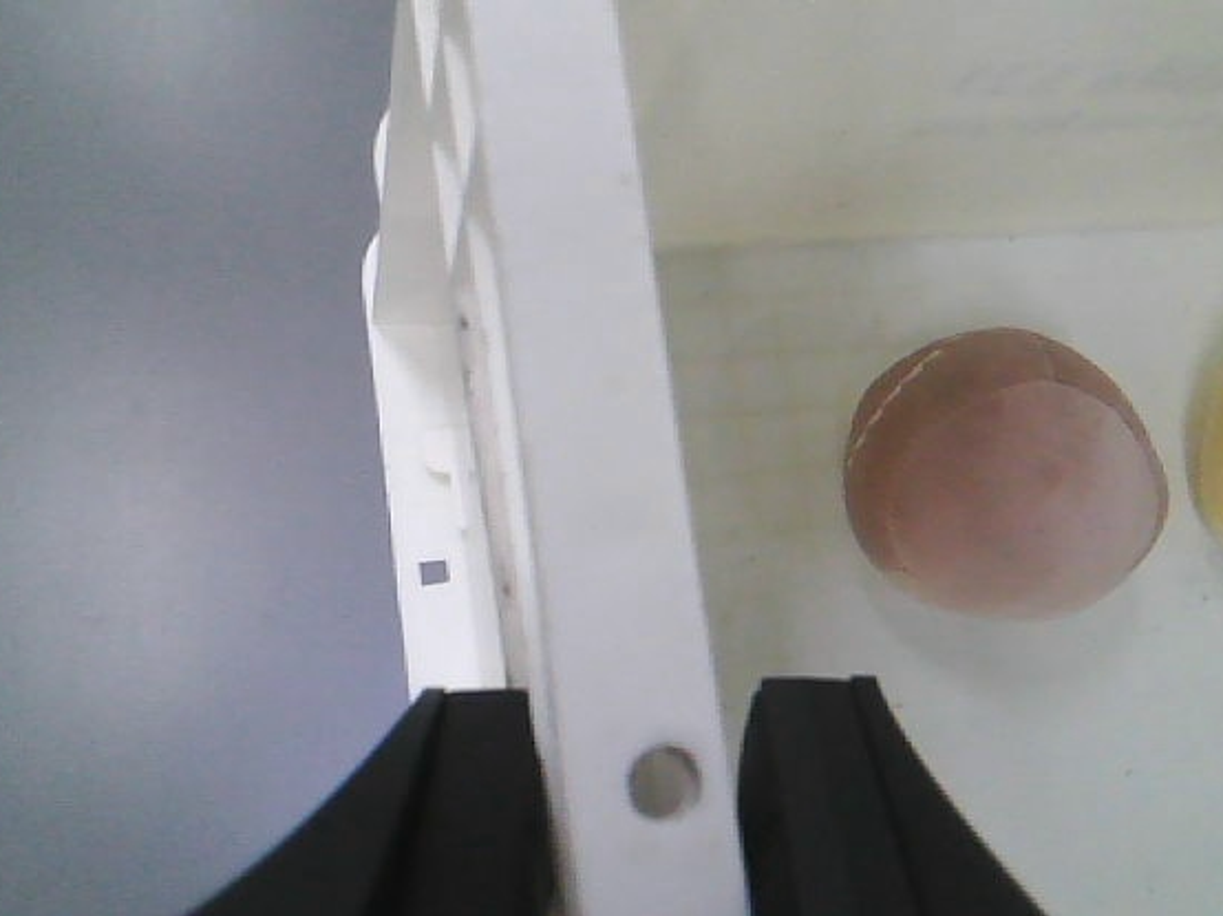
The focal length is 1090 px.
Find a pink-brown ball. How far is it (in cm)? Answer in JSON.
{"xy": [1005, 469], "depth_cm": 28.6}
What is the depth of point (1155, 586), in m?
0.36
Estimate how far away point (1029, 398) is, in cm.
29.3
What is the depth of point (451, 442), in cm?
35.0
